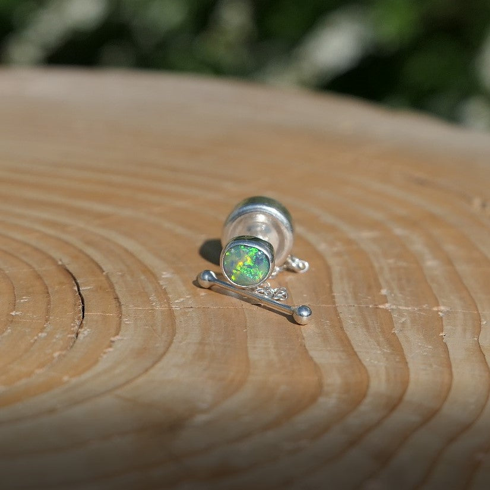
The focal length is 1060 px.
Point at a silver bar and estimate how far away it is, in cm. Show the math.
Position in the image: (296, 312)
Edge pixels: (197, 276), (310, 318)
Size in pixels = √((310 - 197)² + (318 - 276)²) = 121 px
Physical size ≈ 1.6 cm
Distance from the camera = focal length × physical size / size in pixels = 1060 × 1.6 / 121 = 14.0 cm
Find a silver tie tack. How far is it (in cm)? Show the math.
Position in the image: (259, 254)
Edge pixels: (248, 198), (269, 306)
Size in pixels = √((269 - 248)² + (306 - 198)²) = 110 px
Physical size ≈ 1.6 cm
Distance from the camera = focal length × physical size / size in pixels = 1060 × 1.6 / 110 = 15.4 cm
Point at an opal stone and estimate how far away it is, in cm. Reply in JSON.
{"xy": [245, 265], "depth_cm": 14.7}
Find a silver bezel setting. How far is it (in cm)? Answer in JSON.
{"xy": [254, 245], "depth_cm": 14.8}
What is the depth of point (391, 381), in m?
0.13
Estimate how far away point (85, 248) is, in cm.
15.1
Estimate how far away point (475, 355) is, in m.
0.13
